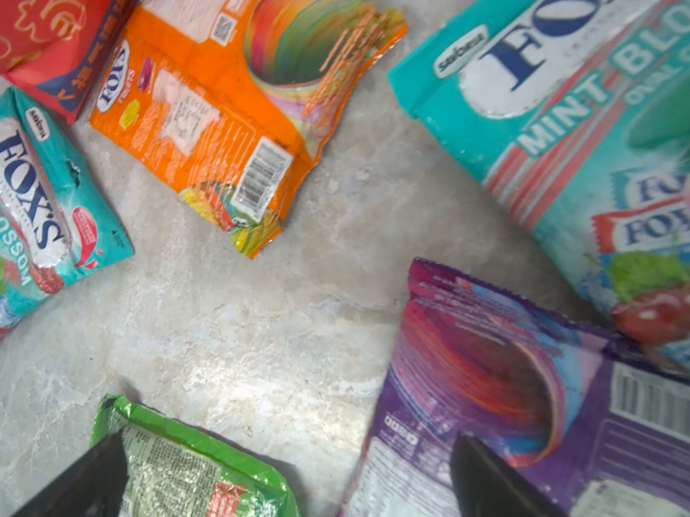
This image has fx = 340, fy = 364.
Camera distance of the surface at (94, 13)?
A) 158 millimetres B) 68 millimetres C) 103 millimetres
A) 158 millimetres
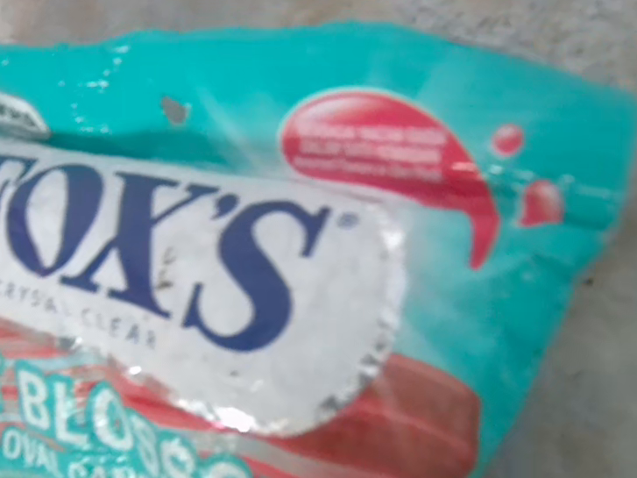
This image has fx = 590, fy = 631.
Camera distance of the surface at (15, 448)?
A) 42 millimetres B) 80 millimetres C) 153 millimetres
B) 80 millimetres
